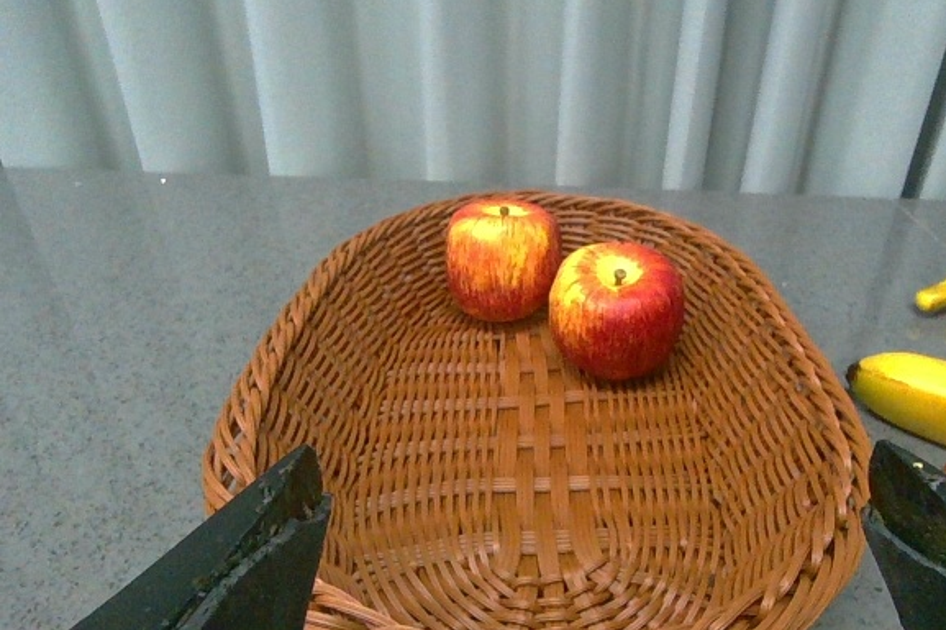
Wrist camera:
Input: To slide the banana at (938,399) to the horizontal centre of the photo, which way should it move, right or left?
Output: Left
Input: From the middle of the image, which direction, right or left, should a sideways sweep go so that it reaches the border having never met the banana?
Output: Left
